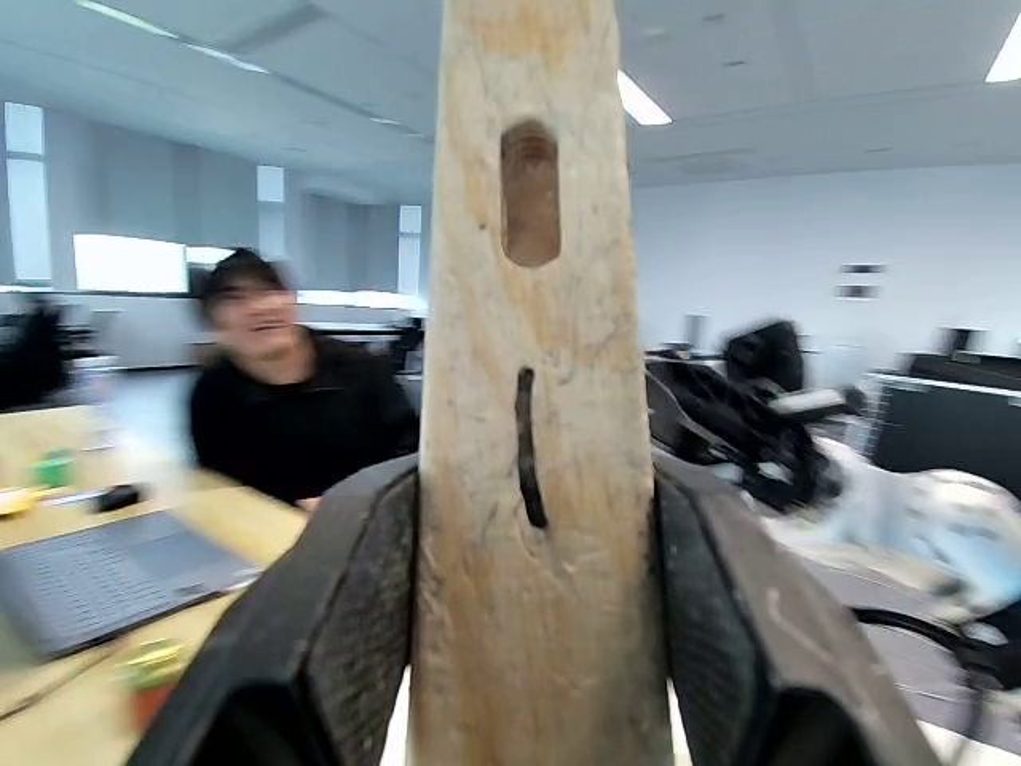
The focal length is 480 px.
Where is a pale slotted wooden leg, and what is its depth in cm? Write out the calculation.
Pixel: (540, 669)
Endpoints: (425, 383), (642, 383)
Span in the image = 642 - 425 = 217 px
Real span ≈ 3.7 cm
Distance = focal length × real span / span in the image = 480 × 3.7 / 217 = 8.2 cm
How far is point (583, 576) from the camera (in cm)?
7.7
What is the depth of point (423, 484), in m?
0.080
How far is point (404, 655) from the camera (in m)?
0.077
